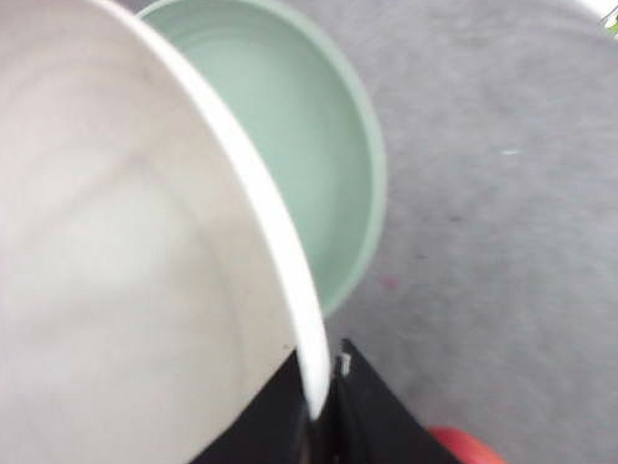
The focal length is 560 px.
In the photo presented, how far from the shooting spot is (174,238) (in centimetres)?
16.3

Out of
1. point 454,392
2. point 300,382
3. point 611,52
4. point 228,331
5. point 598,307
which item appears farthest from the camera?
point 611,52

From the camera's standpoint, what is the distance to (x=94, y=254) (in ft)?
0.599

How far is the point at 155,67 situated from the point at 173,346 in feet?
0.263

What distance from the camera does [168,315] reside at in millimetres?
169

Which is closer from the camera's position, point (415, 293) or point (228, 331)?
point (228, 331)

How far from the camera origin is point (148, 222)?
0.168 m

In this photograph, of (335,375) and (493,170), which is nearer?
(335,375)

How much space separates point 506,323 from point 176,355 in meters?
0.330

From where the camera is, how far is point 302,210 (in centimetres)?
33.0

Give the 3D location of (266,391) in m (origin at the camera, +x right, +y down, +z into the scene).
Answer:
(-0.008, 0.028, 0.101)

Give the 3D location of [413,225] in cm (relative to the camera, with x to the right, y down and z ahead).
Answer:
(8.7, -0.6, 46.3)

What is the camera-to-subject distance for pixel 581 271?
476 mm

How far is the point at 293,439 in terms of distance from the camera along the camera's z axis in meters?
0.085

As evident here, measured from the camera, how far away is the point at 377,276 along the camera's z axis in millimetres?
432

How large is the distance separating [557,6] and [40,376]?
0.689m

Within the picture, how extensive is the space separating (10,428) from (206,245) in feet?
0.383

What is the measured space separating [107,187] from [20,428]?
0.099 m

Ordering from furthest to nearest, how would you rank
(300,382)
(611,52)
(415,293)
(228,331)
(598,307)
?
(611,52) > (598,307) > (415,293) > (228,331) > (300,382)

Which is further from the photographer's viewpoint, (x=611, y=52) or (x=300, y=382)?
(x=611, y=52)

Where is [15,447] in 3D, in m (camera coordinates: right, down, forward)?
(-0.105, 0.077, 0.206)

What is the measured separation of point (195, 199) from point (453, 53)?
0.500m

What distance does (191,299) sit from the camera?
0.163 metres
